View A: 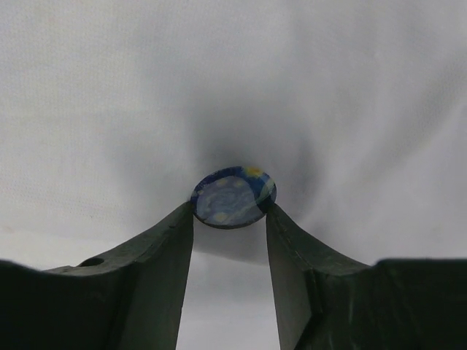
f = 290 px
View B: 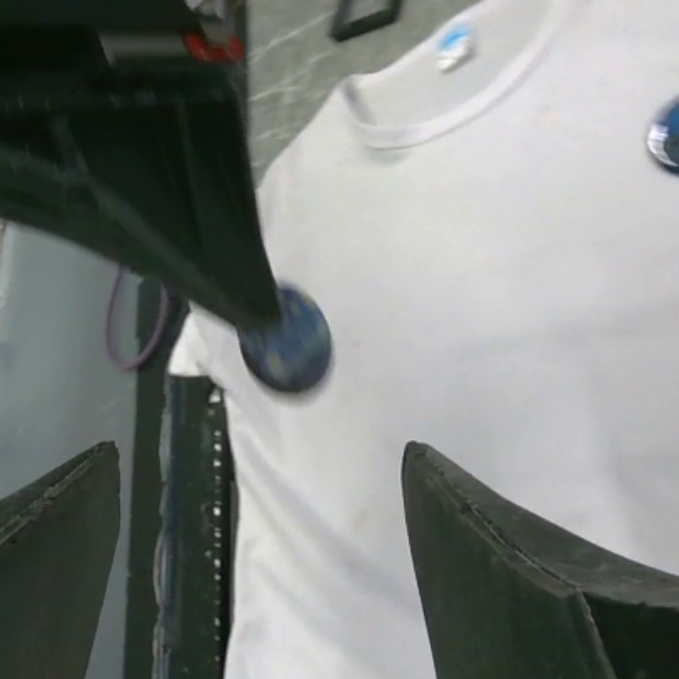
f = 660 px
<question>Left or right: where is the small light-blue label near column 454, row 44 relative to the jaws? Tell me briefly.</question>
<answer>right</answer>
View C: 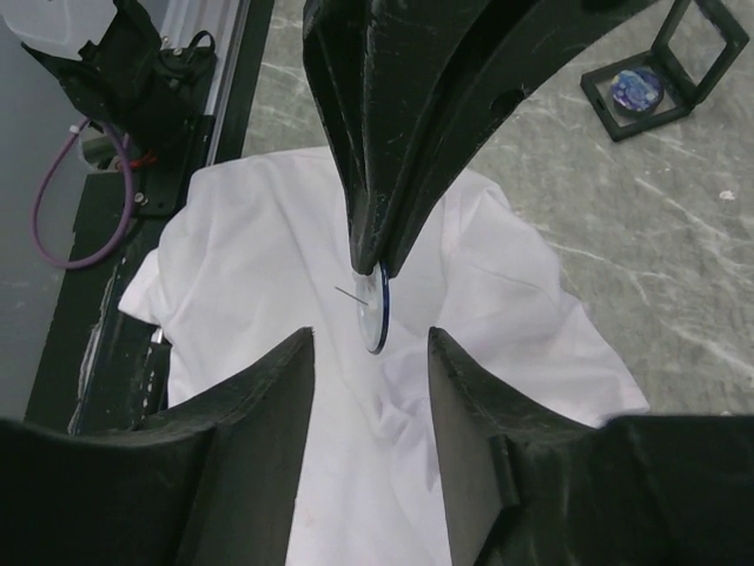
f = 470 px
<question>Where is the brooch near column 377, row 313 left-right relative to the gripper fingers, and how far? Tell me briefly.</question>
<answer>My estimate is 0.2 cm to the right.</answer>
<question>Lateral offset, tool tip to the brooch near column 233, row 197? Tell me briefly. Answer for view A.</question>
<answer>For the brooch near column 233, row 197: 0.3 cm to the right.</answer>
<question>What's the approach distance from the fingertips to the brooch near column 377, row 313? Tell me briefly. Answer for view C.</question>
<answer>Roughly 1.3 cm.</answer>
